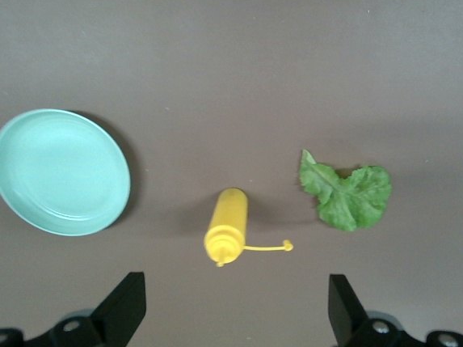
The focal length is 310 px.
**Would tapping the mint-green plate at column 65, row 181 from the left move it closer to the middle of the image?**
Yes

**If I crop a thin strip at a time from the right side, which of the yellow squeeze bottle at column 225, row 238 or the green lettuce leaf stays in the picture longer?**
The yellow squeeze bottle

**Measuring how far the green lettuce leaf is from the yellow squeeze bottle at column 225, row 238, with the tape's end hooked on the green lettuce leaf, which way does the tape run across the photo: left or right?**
Left

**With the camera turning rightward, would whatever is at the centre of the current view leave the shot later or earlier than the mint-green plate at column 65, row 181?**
Later

